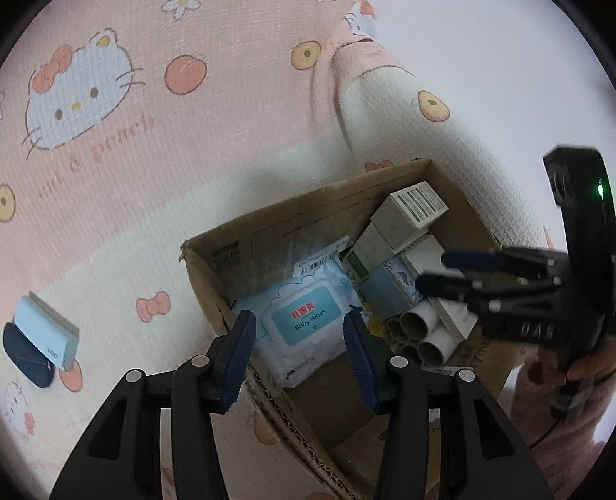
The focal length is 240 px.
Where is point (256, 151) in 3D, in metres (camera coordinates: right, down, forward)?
(-0.091, -0.197, 0.404)

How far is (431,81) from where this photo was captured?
272 millimetres

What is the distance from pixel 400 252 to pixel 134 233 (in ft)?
1.292

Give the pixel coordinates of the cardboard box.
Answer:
(216, 277)

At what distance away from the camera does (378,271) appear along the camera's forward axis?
28.3cm

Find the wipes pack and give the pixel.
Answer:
(304, 327)

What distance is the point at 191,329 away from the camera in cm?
29.0

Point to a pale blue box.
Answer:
(46,334)

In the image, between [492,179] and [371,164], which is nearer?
[492,179]

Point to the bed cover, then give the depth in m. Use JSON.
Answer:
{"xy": [116, 215], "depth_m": 0.293}

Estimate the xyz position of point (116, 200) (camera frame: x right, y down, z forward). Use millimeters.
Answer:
(-302, -92, 282)

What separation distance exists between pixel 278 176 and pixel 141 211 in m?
0.251

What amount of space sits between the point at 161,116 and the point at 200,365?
370mm

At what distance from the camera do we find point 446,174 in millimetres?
254

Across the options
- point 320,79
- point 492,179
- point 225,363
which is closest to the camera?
point 225,363

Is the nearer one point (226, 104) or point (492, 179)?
point (492, 179)

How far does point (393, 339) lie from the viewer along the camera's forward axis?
30.3 centimetres

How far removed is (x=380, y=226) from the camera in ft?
0.846

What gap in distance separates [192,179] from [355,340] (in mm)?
380

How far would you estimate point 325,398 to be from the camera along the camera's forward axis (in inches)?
10.89

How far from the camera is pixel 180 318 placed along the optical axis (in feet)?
0.954
